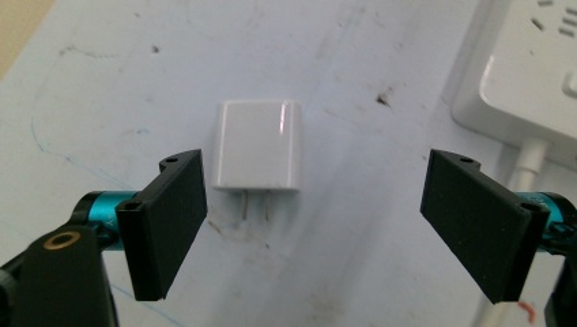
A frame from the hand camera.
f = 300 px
the small white plug adapter at pixel [256, 145] further from lens than the spot at pixel [79, 232] Yes.
whether the spot at pixel [46, 241] is farther from the viewer than the spot at pixel [429, 44] No.
Would you say the spot at pixel [176, 300] is behind the spot at pixel [481, 220], depth-wise, from the camera's view? Yes.
how far apart the spot at pixel [429, 44] and the small white plug adapter at pixel [256, 145]
(Unit: cm) Approximately 13.0 cm.
Give the depth of the spot at pixel [116, 124] relative to the camera. (Unit: cm) Approximately 19.2 cm.
So how far is the spot at pixel [481, 220] from the spot at pixel [116, 124], in cm? Approximately 20.4 cm.
How far away does the spot at pixel [414, 165] sit from the point where this was shot, in cm? Approximately 17.2 cm.
